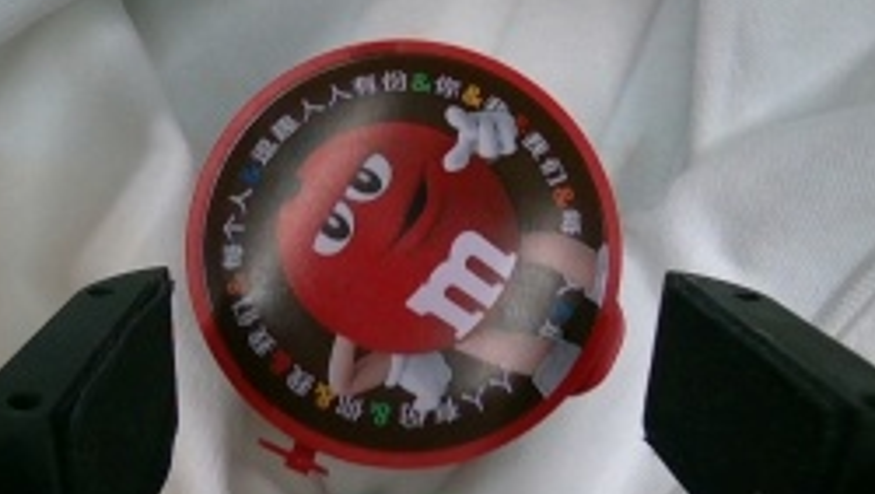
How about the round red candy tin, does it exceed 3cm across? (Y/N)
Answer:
Y.
